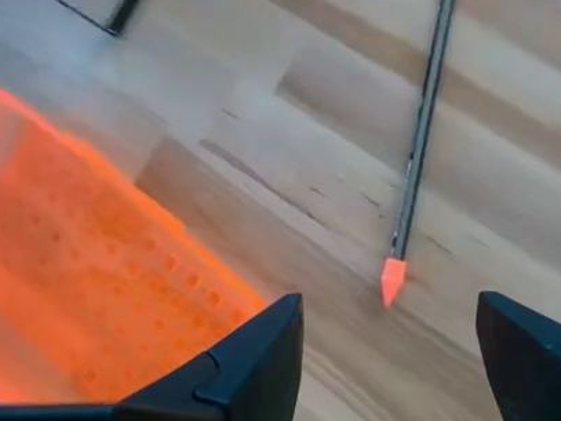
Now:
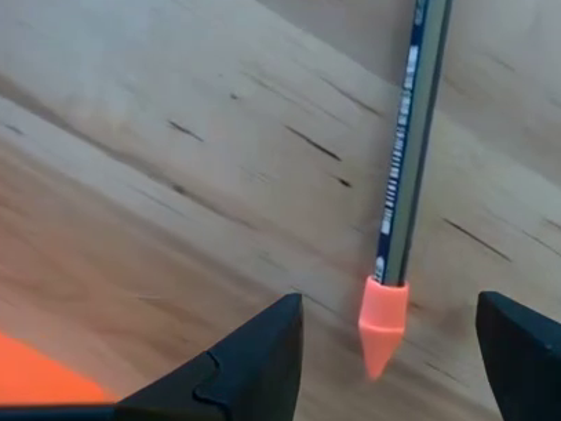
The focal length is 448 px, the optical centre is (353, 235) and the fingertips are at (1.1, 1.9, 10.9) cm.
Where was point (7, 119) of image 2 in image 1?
[244, 182]
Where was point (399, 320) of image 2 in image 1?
[400, 277]
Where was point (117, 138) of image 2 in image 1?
[287, 192]
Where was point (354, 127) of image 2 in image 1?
[387, 194]
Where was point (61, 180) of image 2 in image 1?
[261, 208]
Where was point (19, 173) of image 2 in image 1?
[245, 204]
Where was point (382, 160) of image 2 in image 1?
[397, 207]
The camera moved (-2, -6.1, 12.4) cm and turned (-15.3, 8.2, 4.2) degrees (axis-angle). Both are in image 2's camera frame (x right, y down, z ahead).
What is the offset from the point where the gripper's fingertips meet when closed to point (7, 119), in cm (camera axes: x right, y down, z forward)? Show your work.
Match in image 1: (244, 182)
Lens distortion: small
Without the rotation = (244, 182) rotated by (15.3, -8.2, -4.2) degrees = (153, 59)
Disparity in x = 153 - 7 = 146 px
Pixels from centre = 153 - 353 = -200 px
Depth = (focal length · move right - pixels from centre · move ahead) / disparity = (448 · (-2) - (-200) · 12.4) / 146 = (-896 - (-2480)) / 146 = 1584 / 146 = 10.8 cm
Right of the camera ≈ -8.5 cm
Down from the camera ≈ -2.8 cm
From the fingertips = (right, down, depth) - fingertips = (-8.5, -2.8, 10.8) - (1.1, 1.9, 10.9) = (-9.6, -4.7, -0.1) cm
Is that point where the fingertips would close? no
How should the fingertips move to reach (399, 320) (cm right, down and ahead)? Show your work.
Match in image 1: (400, 277)
Lens distortion: small
Without the rotation = (400, 277) rotated by (15.3, -8.2, -4.2) degrees = (334, 155)
Disparity in y = 155 - 320 = -165 px
Pixels from centre = 155 - 235 = -80 px
Depth = (focal length · move down - pixels from centre · move ahead) / disparity = (448 · (-6.1) - (-80) · 12.4) / (-165) = (-2732.8 - (-992)) / (-165) = -1740.8 / (-165) = 10.6 cm
Right of the camera = (x - centre x) · depth / focal length = (399 - 353) · 10.6 / 448 = 1.1 cm
Down from the camera = (y - centre y) · depth / focal length = (320 - 235) · 10.6 / 448 = 2.0 cm
From the fingertips = (right, down, depth) - fingertips = (1.1, 2.0, 10.6) - (1.1, 1.9, 10.9) = (0.0, 0.1, -0.3) cm
Is that point where the fingertips would close? yes
